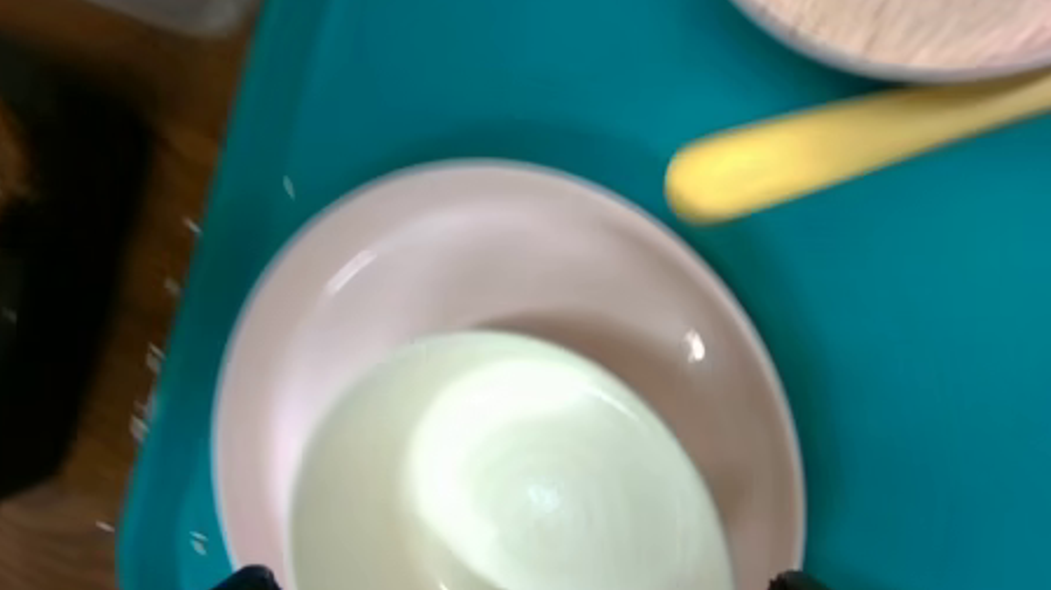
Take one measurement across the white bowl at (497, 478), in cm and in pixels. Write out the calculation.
Real size ≈ 12.7 cm
Opposite edges: (291, 544), (722, 544)
Apparent size = 722 - 291 = 431 px
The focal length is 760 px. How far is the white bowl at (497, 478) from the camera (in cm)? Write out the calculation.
Depth = focal length × real size / apparent size = 760 × 12.7 / 431 = 22.4 cm
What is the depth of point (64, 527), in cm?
31.8
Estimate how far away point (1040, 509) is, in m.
0.191
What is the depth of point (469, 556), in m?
0.244
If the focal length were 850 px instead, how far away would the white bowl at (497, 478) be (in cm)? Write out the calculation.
Depth = focal length × real size / apparent size = 850 × 12.7 / 431 = 25.0 cm
